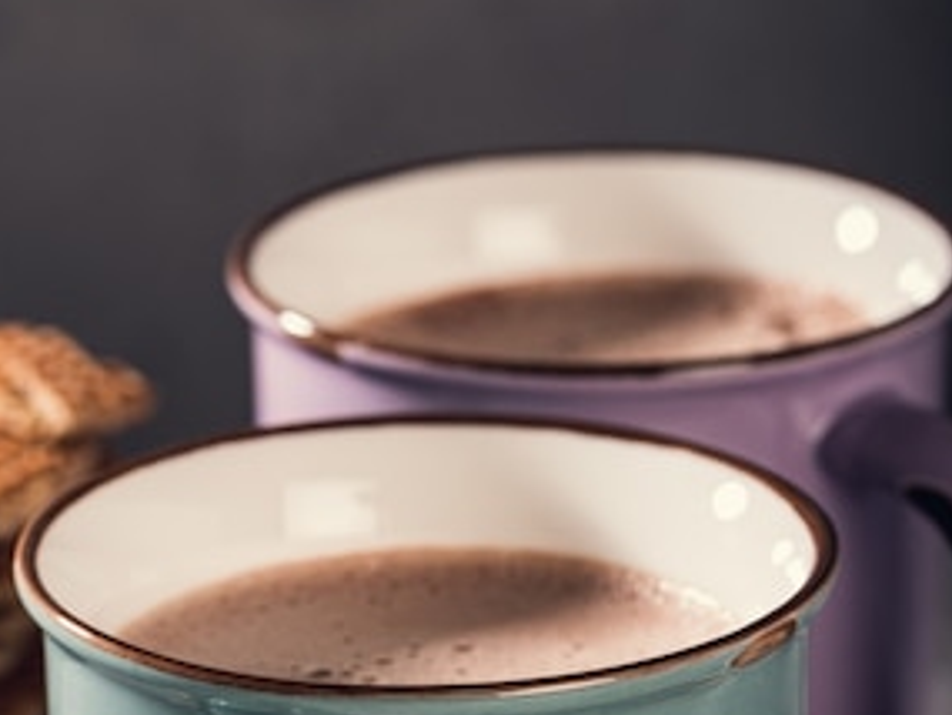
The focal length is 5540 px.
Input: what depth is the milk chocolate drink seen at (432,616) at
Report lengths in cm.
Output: 62.5
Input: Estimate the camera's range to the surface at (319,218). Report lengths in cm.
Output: 72.2
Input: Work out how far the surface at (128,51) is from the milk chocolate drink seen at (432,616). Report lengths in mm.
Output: 234
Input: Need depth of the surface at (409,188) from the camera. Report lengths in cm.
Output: 73.2
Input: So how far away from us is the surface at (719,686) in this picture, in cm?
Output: 58.0
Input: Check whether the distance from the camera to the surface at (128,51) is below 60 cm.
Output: no
